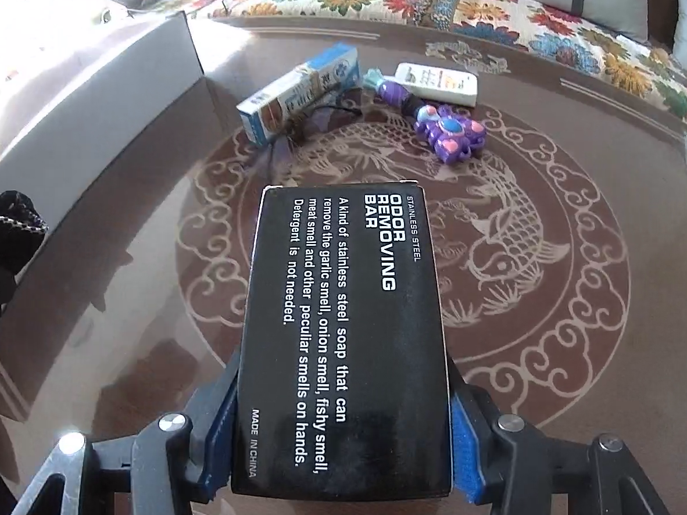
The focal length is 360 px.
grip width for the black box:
2.3 in.
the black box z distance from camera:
3.6 in.
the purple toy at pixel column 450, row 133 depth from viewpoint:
10.6 in.
